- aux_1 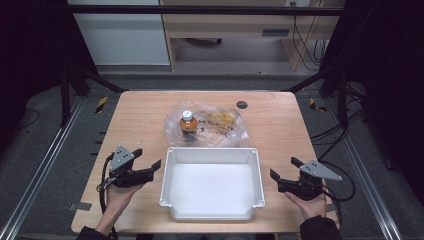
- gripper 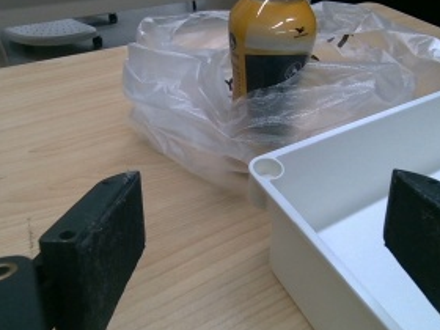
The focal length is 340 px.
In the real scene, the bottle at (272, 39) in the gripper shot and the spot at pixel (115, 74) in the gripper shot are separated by 0.26 m, point to point.
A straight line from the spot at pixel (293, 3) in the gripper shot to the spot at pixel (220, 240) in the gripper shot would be 0.16 m long.
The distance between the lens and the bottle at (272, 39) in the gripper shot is 0.21 m.
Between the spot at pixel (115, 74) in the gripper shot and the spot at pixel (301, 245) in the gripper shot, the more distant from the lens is the spot at pixel (115, 74) in the gripper shot.
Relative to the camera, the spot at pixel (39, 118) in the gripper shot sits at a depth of 0.35 m.
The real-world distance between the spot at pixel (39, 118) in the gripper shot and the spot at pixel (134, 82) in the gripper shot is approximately 0.16 m.
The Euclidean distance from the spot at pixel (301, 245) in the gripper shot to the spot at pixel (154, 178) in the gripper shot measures 0.15 m.
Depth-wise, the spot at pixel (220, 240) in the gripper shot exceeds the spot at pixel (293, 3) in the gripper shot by 0.04 m.
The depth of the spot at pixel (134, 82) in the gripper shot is 0.25 m.
